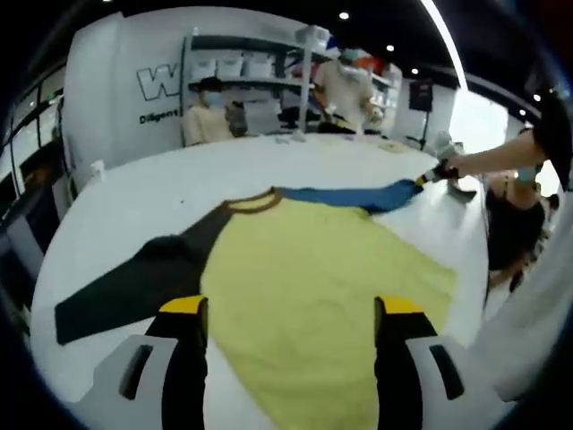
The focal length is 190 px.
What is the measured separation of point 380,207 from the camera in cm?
42.5

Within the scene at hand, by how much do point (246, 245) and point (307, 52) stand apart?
8.742ft

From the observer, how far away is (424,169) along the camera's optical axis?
2.841 ft

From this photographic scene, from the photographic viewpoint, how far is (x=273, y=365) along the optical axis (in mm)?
150

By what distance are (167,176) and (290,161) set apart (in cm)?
43.4

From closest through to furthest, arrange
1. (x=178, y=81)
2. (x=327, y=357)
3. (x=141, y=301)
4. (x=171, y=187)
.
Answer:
1. (x=327, y=357)
2. (x=141, y=301)
3. (x=171, y=187)
4. (x=178, y=81)

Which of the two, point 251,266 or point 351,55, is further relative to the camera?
point 351,55

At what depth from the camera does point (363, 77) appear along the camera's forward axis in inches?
48.11

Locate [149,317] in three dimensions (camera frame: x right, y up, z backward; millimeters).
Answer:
(-180, -131, -166)

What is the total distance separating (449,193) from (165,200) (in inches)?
40.53

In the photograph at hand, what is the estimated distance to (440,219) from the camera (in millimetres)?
422

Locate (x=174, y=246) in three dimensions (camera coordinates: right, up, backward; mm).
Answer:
(-189, -51, -263)

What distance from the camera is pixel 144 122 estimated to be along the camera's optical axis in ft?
5.399

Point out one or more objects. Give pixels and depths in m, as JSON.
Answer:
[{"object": "garment", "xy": [313, 296], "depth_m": 0.228}, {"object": "dark sleeve", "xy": [134, 287], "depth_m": 0.195}, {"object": "collar", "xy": [251, 202], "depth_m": 0.406}]

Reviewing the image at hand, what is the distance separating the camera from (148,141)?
1.791 metres

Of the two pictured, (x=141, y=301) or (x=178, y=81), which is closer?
(x=141, y=301)

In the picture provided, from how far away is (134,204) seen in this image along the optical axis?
1.214 ft

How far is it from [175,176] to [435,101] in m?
5.797
